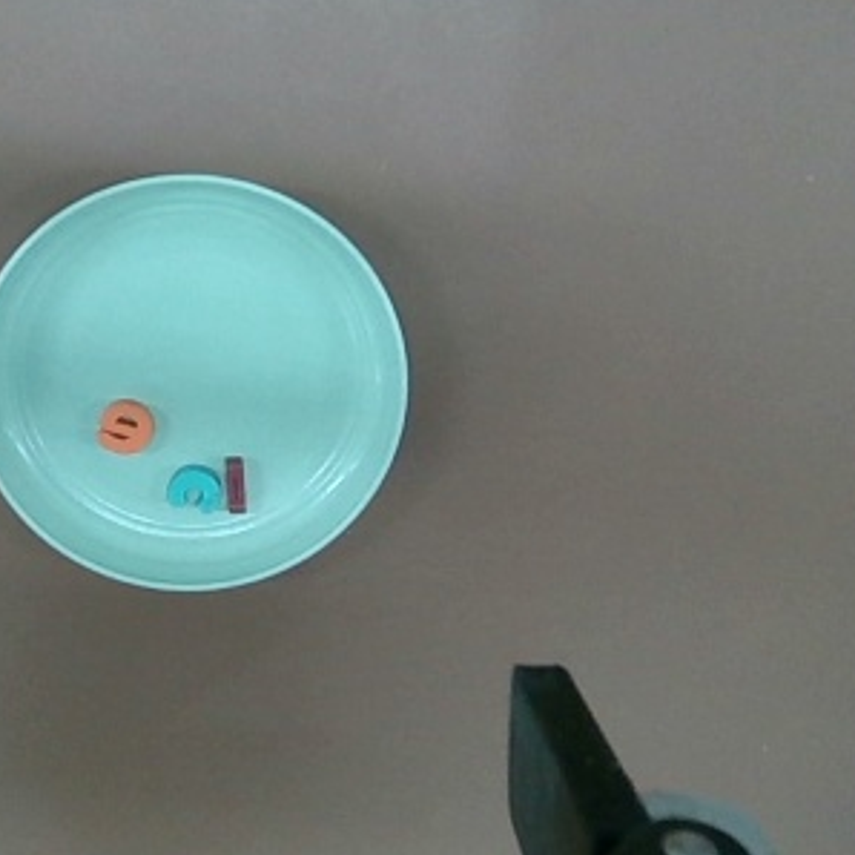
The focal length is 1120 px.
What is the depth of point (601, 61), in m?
0.50
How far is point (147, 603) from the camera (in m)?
0.55
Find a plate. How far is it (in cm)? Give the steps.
Pixel: (193, 296)
Edge pixels: (187, 176), (187, 589)
Size in pixels = 589 - 176 = 413 px
True size ≈ 19.5 cm
Distance = focal length × true size / size in pixels = 1120 × 19.5 / 413 = 52.9 cm
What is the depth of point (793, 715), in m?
0.58
